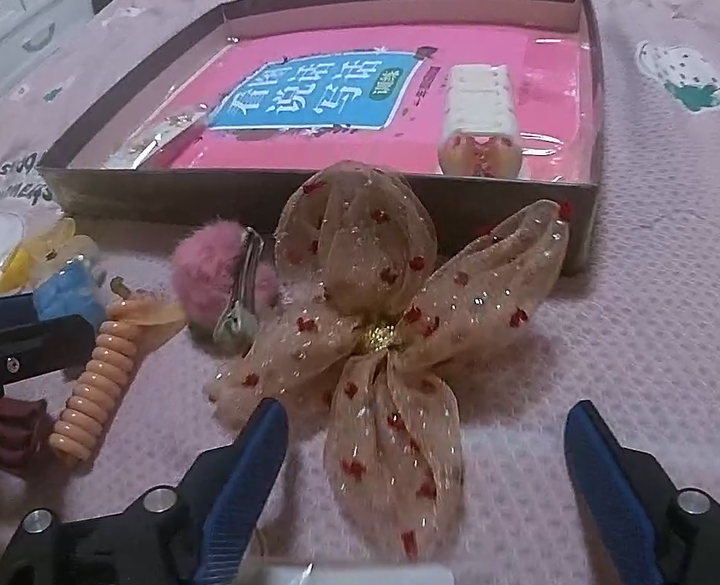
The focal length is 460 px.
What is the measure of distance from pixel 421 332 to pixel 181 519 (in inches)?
2.90

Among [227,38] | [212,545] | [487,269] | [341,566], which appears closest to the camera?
[212,545]

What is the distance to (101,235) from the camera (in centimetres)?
23.0

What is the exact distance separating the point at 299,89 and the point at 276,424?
0.714ft

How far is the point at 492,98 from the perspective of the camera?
0.513 feet

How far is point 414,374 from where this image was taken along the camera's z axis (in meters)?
0.119

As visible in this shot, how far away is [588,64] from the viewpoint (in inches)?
7.53

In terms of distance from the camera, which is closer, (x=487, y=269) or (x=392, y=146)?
(x=487, y=269)

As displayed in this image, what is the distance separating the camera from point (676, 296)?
127 millimetres

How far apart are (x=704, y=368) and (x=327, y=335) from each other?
11.3cm

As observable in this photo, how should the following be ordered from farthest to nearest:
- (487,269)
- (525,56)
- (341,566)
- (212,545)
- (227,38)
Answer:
1. (227,38)
2. (525,56)
3. (487,269)
4. (341,566)
5. (212,545)

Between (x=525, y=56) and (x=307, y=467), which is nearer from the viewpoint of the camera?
(x=307, y=467)

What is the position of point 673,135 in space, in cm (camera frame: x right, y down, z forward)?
(14.1, -7.3, 16.8)

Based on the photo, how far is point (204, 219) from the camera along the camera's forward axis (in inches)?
7.81

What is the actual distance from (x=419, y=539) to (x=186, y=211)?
0.546 ft

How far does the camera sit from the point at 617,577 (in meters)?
0.084

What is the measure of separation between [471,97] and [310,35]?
228 mm

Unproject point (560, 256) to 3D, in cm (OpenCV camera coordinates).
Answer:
(5.0, -0.9, 10.7)

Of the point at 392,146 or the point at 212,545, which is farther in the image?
the point at 392,146

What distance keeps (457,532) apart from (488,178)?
10.4 cm

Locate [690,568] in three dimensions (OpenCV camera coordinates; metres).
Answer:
(0.049, 0.044, 0.048)

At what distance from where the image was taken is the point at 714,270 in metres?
0.128

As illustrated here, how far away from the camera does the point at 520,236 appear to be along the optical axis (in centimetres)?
11.5
